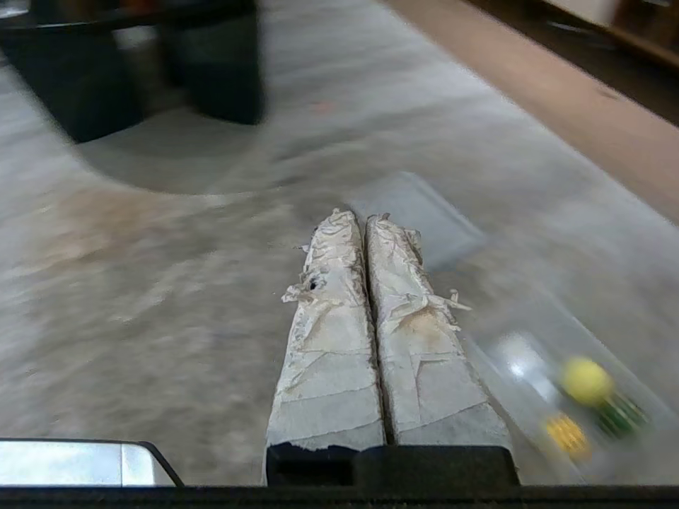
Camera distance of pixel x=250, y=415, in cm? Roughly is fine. About 74 centimeters
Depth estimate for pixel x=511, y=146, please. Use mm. About 1203 millimeters
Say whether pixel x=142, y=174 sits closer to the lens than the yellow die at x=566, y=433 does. No
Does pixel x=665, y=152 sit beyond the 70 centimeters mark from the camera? Yes
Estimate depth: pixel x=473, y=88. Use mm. About 1406 millimeters
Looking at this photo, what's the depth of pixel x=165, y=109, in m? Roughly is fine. About 1.38 meters
